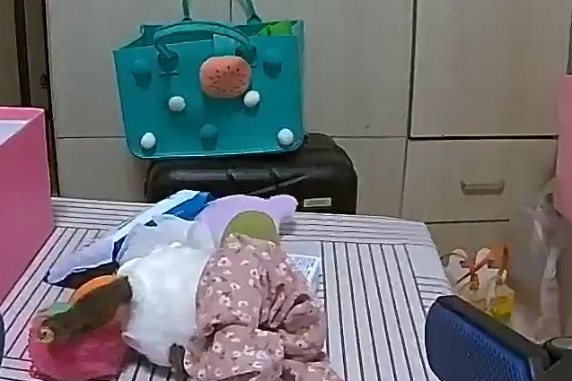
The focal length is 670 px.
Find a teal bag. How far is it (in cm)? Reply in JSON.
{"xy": [199, 86], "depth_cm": 104.9}
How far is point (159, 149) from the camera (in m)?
1.09
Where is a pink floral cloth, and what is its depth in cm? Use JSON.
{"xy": [259, 345], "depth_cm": 31.4}
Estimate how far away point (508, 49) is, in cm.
120.6
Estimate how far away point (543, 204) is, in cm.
122.4
